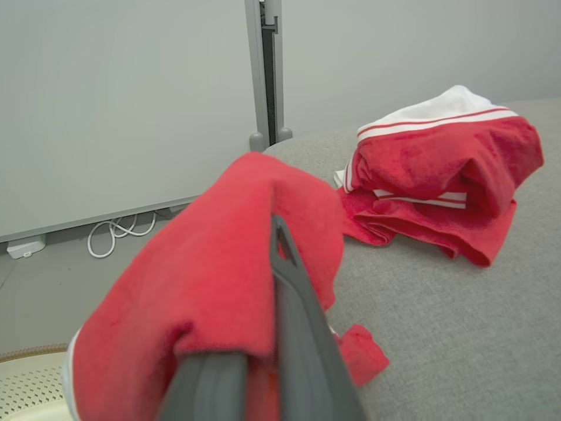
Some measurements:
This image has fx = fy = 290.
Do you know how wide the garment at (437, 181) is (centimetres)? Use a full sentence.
The physical width of the garment at (437, 181) comes out to 16.1 centimetres.
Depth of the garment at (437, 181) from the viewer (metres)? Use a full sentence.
The garment at (437, 181) has a depth from the camera of 0.216 metres.
